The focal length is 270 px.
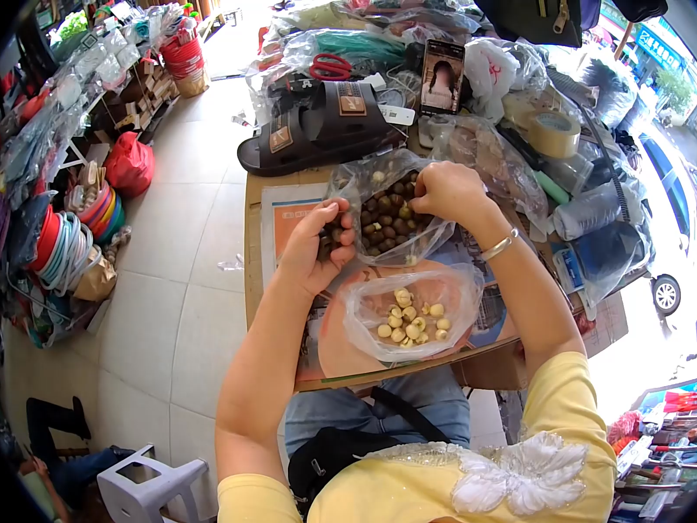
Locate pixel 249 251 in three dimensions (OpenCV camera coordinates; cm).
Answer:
(-14.6, -1.4, 37.4)

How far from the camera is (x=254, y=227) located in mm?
376

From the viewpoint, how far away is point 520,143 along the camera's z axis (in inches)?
15.61

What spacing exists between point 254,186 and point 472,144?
0.372 metres

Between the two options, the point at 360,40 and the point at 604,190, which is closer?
the point at 604,190

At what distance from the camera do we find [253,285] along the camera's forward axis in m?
0.359

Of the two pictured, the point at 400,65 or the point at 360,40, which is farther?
the point at 400,65

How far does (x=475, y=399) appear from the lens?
965mm

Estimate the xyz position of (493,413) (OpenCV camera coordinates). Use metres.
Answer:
(0.628, 0.679, 0.910)

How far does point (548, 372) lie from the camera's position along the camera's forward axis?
21.6 cm

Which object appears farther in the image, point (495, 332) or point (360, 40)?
point (360, 40)

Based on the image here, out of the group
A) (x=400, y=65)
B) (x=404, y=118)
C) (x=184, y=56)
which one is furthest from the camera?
(x=184, y=56)

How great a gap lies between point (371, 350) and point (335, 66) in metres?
0.478

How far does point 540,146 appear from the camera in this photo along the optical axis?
36.6 cm

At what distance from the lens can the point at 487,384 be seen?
0.611 metres

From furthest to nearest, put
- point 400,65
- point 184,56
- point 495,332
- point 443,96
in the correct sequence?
point 184,56, point 400,65, point 443,96, point 495,332

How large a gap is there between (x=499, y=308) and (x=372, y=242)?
203 millimetres

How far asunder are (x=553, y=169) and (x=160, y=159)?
79.75 inches

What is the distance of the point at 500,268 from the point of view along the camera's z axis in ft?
0.913

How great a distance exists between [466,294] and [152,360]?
53.25 inches

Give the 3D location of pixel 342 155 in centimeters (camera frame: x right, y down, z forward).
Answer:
(-1.0, -16.5, 39.5)

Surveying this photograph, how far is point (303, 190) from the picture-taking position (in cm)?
38.8

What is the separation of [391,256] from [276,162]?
0.771 ft
